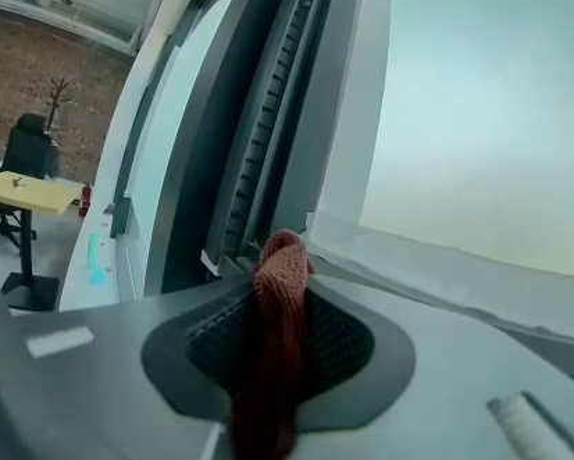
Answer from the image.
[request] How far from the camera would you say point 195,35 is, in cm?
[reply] about 81.4cm
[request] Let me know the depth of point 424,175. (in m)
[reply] about 0.137m
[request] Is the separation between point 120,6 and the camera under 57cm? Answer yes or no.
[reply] no
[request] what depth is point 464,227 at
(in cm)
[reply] about 11.9cm
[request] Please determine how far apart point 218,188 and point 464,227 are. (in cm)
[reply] about 19.1cm
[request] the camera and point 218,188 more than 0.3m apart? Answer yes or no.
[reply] no
